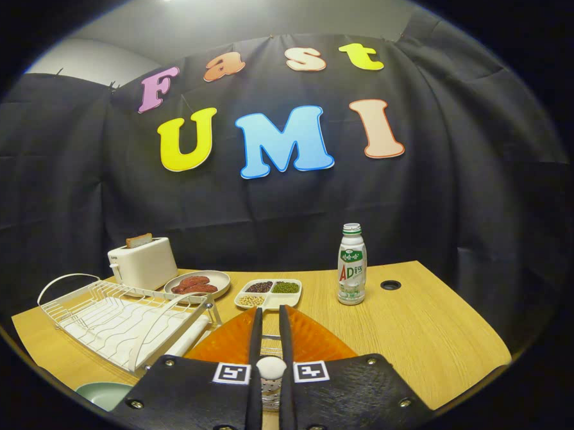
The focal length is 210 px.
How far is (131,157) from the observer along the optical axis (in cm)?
78.2

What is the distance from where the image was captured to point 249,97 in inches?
28.09

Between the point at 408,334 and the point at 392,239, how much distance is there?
480mm

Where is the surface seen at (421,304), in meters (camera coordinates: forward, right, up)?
(0.323, 0.275, -0.199)

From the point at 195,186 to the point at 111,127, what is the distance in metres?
0.759

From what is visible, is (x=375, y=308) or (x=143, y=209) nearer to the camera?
(x=375, y=308)

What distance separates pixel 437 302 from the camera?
309mm

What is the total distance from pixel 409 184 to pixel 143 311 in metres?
0.914

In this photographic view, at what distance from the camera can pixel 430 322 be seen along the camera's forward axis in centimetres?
25.8

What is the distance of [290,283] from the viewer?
0.501m

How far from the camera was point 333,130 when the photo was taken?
2.253 ft

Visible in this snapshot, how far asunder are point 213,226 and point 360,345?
677 mm

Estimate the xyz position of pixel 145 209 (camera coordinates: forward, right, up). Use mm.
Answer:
(788, -627, 39)

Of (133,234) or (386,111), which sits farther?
(133,234)

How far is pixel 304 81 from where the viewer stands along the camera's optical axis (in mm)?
681

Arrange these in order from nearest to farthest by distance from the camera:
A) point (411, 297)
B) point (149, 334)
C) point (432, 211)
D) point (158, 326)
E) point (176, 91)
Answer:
point (149, 334)
point (158, 326)
point (411, 297)
point (432, 211)
point (176, 91)

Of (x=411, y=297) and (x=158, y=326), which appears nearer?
(x=158, y=326)

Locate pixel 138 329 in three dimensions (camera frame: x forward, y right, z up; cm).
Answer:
(28.4, -30.1, -26.4)

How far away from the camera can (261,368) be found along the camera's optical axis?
0.066m

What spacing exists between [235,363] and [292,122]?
0.786 metres

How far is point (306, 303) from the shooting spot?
0.408 metres

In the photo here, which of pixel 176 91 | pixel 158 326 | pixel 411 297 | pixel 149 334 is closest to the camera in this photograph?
pixel 149 334

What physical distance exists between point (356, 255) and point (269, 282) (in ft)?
0.839
